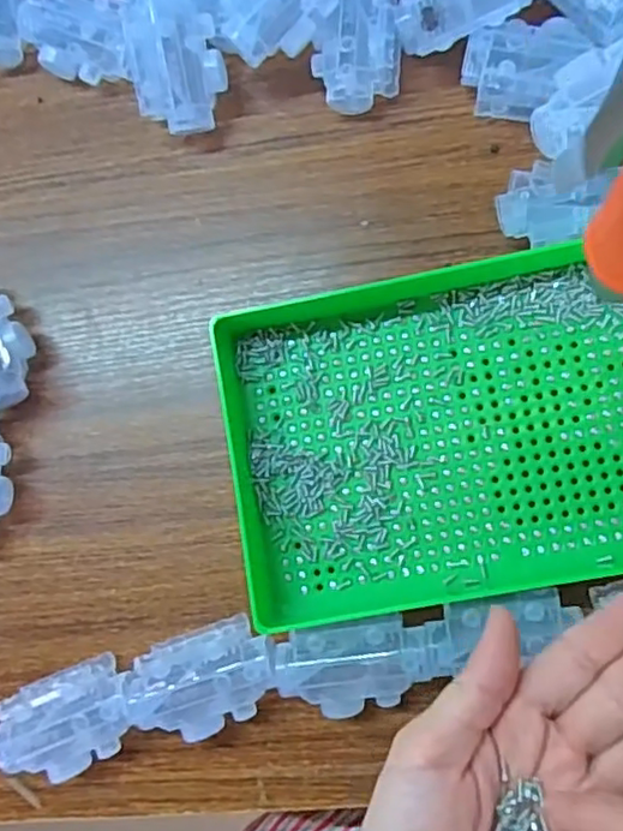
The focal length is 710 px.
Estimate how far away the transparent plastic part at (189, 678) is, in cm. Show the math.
Endpoints: (127, 712), (271, 658)
True span ≈ 7.3 cm
Span in the image = sqrt((271 - 127)^2 + (712 - 658)^2) = 154 px
Depth = focal length * true span / span in the image = 710 * 7.3 / 154 = 33.7 cm
